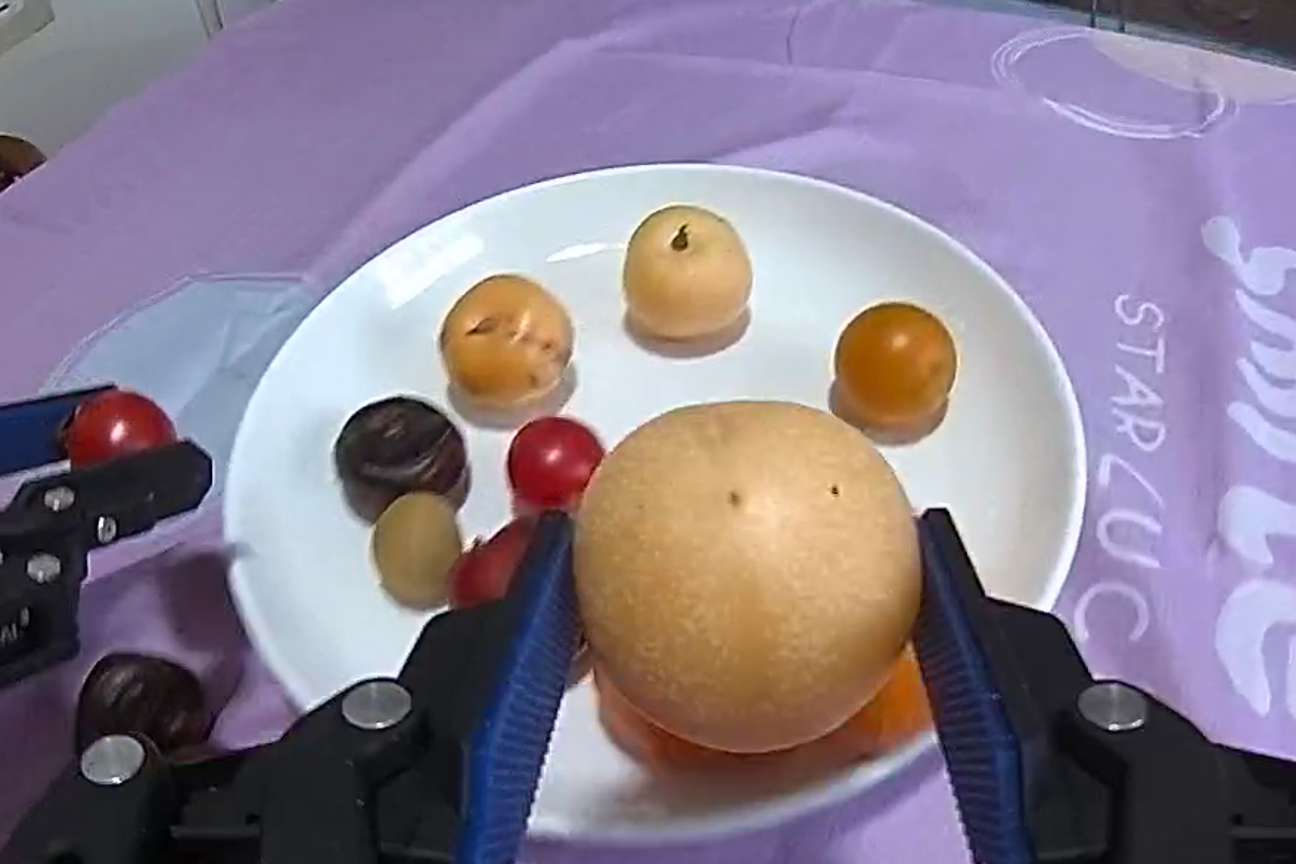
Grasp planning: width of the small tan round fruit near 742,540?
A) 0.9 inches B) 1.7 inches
B
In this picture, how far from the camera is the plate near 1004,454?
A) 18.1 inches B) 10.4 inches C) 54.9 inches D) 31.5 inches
B
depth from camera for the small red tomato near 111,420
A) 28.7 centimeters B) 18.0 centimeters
B
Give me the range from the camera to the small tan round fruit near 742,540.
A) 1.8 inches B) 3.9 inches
B
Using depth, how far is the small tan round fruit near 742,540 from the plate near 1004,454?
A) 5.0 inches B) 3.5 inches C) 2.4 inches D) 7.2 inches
D
